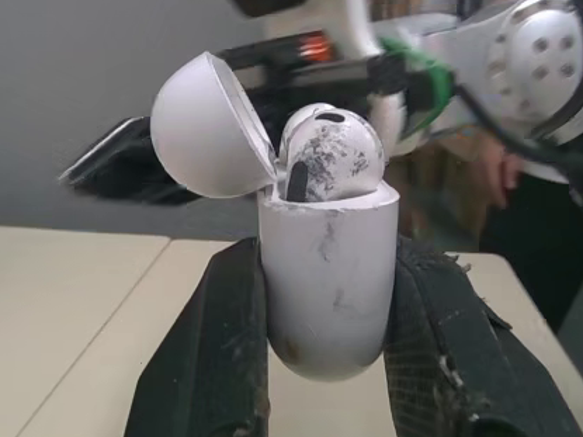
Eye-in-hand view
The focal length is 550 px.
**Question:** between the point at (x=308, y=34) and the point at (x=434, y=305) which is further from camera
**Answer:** My answer is the point at (x=308, y=34).

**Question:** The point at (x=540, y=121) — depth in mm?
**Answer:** The camera is 277mm from the point at (x=540, y=121).

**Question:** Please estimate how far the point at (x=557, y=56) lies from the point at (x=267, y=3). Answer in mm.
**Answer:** Estimated: 145mm.

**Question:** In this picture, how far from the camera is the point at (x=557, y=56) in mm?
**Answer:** Its depth is about 258mm.

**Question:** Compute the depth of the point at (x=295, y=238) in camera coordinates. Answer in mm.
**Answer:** Somewhere near 76mm.

